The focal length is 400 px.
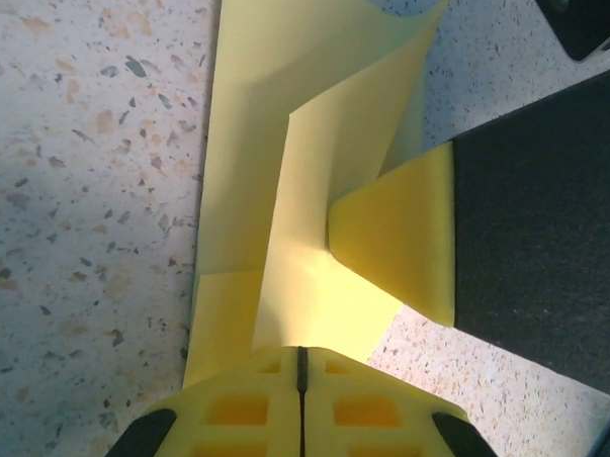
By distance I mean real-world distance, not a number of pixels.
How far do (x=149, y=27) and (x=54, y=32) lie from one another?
0.066 ft

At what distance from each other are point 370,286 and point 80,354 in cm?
8.5

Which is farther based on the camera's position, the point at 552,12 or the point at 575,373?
the point at 552,12

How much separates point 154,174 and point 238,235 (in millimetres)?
27

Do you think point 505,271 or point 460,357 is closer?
point 505,271

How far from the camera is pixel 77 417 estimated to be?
82 millimetres

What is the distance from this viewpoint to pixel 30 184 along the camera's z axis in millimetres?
76

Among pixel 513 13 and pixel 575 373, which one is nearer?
pixel 575 373

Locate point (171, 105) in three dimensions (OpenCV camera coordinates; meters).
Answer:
(-0.032, -0.030, 0.094)

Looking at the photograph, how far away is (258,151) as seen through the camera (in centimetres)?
11.0

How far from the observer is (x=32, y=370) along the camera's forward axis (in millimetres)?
76

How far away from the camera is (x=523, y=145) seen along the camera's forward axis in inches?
2.68

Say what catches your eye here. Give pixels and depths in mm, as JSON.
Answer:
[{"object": "creased paper", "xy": [308, 184], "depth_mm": 106}]

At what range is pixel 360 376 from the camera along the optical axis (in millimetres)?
75

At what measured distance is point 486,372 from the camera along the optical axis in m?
0.200

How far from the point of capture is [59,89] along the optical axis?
0.078 metres

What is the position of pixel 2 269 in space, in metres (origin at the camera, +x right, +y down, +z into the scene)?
(-0.057, 0.008, 0.073)
